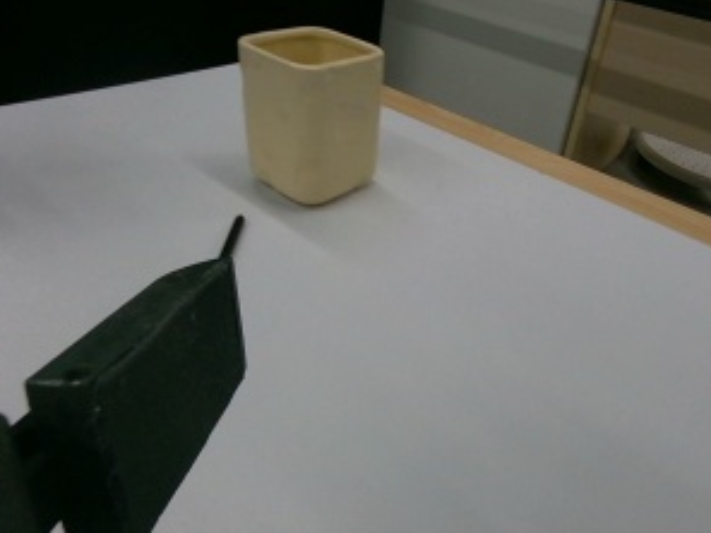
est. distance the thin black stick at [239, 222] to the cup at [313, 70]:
117 mm
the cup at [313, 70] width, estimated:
97 mm
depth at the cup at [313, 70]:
334 mm
